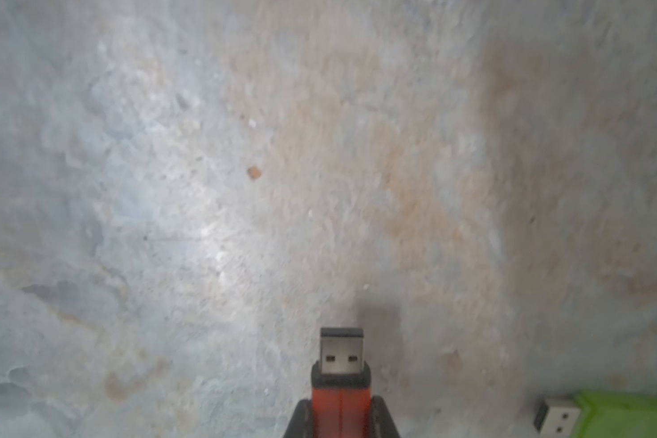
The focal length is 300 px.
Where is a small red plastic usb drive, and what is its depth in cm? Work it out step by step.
Location: (340, 370)
Opposite edges: (312, 402), (370, 402)
Span in pixels = 370 − 312 = 58 px
Actual span ≈ 1.6 cm
Distance = focal length × actual span ÷ span in pixels = 300 × 1.6 ÷ 58 = 8.3 cm
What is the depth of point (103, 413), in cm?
11.8
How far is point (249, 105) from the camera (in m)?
0.083
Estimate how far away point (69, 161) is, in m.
0.088
